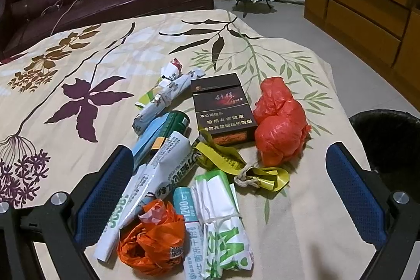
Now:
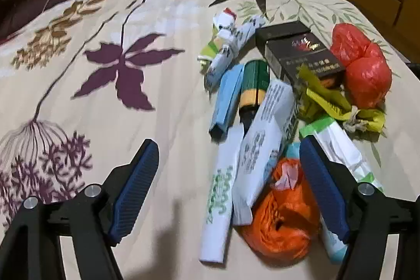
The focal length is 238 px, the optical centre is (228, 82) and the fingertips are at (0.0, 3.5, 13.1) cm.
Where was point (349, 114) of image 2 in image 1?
[241, 170]
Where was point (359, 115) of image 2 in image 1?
[254, 172]
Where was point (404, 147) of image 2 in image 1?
[305, 208]
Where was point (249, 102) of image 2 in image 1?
[156, 147]
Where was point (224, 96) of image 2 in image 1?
[143, 139]
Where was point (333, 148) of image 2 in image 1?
[203, 199]
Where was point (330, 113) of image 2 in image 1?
[221, 167]
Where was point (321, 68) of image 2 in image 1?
[231, 123]
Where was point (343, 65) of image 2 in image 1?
[256, 121]
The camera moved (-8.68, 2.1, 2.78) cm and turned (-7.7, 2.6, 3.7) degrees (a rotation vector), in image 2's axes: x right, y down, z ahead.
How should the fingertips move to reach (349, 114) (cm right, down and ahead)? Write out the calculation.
Match in image 1: (241, 170)
Lens distortion: too large to triangulate
Depth by eye ≈ 16.5 cm
Right of the camera ≈ 9.3 cm
Down from the camera ≈ 2.5 cm
Offset = (right, down, depth) - fingertips = (9.3, 2.5, 16.5) - (0.0, 3.5, 13.1) = (9.3, -1.0, 3.4) cm
Between the fingers? no
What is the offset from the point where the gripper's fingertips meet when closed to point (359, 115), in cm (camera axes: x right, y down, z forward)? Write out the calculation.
Match in image 1: (254, 172)
Lens distortion: too large to triangulate
Depth by eye ≈ 16.5 cm
Right of the camera ≈ 10.3 cm
Down from the camera ≈ 2.6 cm
Offset = (right, down, depth) - fingertips = (10.3, 2.6, 16.5) - (0.0, 3.5, 13.1) = (10.3, -0.9, 3.4) cm
Between the fingers? no
